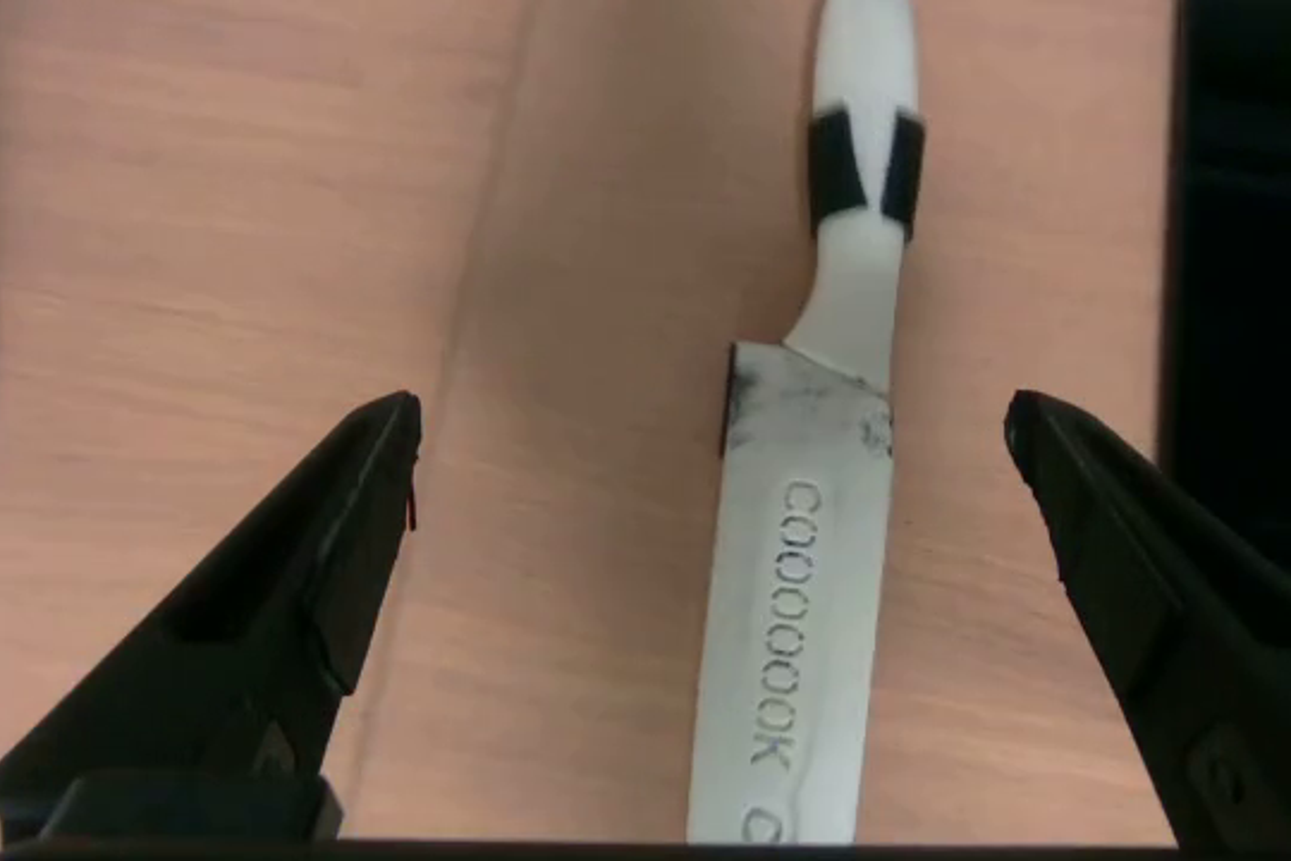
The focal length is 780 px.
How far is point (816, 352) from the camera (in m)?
0.216
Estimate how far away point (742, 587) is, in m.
0.204
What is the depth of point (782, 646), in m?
0.200
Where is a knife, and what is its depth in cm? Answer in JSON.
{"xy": [785, 685], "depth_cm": 19.8}
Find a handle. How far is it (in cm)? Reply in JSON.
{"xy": [864, 127], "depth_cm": 22.4}
